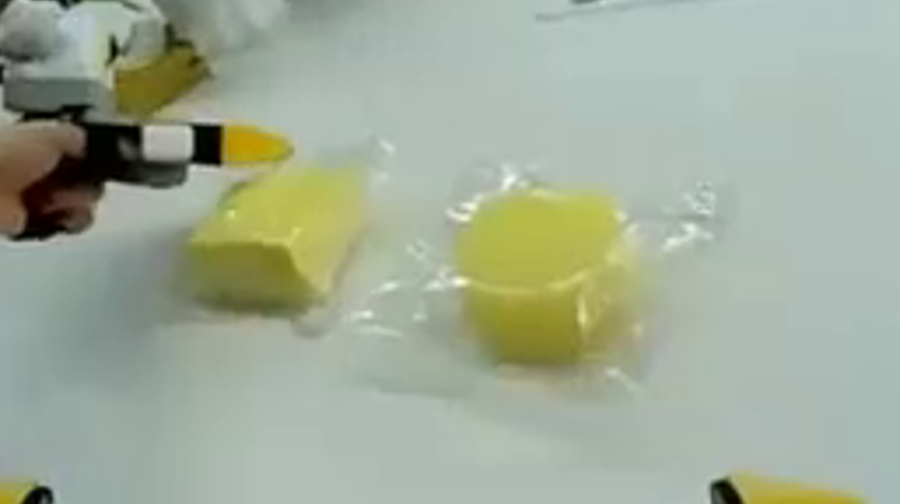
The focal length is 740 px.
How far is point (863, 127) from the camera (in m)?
0.316
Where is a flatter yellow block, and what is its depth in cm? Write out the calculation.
Position in the image: (541, 253)
Opposite edges: (546, 190), (546, 362)
Span in the image = 362 − 190 = 172 px
True span ≈ 7.5 cm
Depth = focal length × true span ÷ span in the image = 740 × 7.5 ÷ 172 = 32.3 cm
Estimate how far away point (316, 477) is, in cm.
29.7
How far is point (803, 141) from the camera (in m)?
0.331
